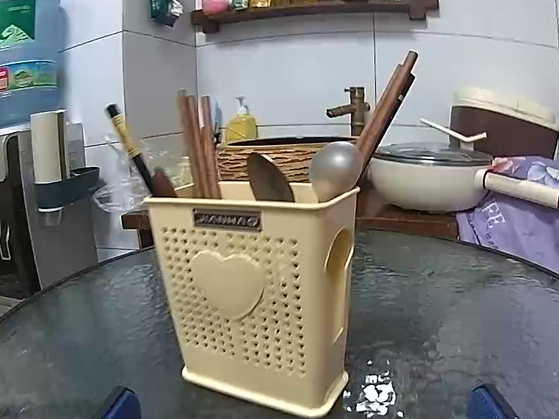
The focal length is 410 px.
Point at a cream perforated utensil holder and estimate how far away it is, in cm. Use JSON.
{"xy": [255, 277], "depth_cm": 25.7}
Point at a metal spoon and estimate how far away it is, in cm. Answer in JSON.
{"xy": [336, 164], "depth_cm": 26.4}
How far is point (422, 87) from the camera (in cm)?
110.3
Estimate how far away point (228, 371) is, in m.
0.306
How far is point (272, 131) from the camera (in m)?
1.256
